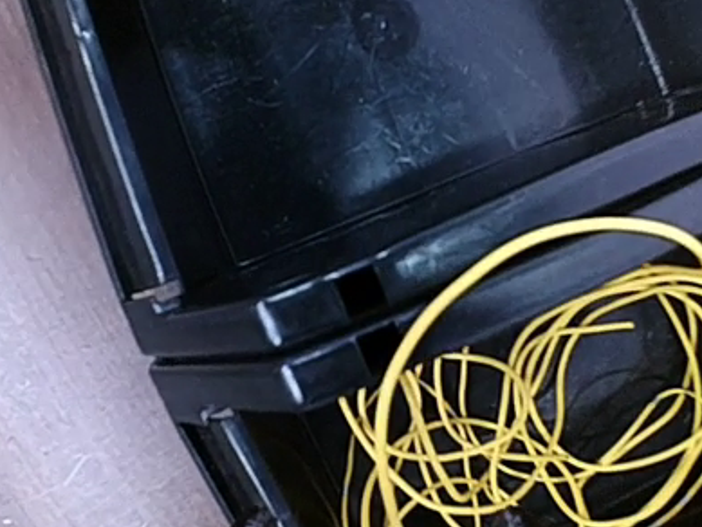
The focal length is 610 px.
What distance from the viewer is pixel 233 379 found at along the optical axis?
0.365ft

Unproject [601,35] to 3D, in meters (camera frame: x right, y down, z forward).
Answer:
(0.078, -0.070, 0.169)

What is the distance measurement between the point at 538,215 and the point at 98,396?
0.14 metres

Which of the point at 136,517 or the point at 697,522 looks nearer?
the point at 697,522

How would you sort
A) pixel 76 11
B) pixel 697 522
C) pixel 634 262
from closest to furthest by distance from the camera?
pixel 634 262
pixel 76 11
pixel 697 522

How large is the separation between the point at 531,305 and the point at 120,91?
9.9 cm

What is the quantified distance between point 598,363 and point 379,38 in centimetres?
12.0

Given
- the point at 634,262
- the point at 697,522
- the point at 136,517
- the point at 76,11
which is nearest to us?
the point at 634,262

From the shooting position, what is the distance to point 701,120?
0.316 feet

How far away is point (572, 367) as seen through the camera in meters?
0.18

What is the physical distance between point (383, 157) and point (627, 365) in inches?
4.02

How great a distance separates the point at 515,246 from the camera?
0.310ft

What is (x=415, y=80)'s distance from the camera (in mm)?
169

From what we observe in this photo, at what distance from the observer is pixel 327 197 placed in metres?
0.17

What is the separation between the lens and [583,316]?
0.18m

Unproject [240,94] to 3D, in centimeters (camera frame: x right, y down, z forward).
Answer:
(-3.2, -4.8, 16.8)

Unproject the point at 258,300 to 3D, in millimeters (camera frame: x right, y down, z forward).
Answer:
(-15, 6, 98)

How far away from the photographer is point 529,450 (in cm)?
17.1

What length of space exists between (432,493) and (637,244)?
0.328ft

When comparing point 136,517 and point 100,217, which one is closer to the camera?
point 100,217

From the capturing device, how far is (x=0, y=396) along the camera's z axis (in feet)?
0.58

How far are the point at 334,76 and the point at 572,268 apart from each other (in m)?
0.10

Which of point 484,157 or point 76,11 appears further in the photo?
point 484,157
